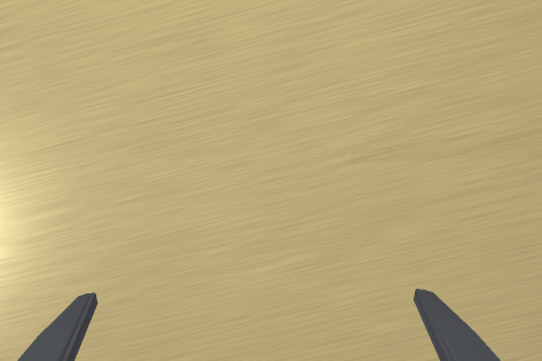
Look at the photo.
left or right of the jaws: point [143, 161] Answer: left
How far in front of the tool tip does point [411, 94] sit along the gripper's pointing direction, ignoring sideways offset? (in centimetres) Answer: 8.0 cm
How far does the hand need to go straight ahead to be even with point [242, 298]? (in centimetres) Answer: 5.2 cm
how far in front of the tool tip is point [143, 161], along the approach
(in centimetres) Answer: 7.3 cm
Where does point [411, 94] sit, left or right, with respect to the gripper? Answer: right
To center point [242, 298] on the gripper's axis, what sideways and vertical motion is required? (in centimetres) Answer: 0.5 cm left, then 5.2 cm down
